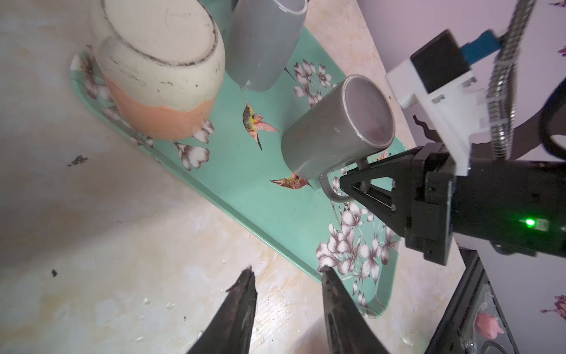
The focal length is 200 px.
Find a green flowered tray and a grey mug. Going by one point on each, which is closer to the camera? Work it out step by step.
Green flowered tray: pixel (245, 183), depth: about 23.3 cm
Grey mug: pixel (334, 128), depth: about 19.4 cm
Depths: 19.4 < 23.3
Answer: grey mug
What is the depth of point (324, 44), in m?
0.380
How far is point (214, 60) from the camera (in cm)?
14.8
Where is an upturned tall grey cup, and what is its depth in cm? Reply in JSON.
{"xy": [263, 39], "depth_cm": 20.4}
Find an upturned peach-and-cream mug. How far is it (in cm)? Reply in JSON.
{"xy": [159, 70], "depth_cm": 12.5}
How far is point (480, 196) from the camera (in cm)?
13.6
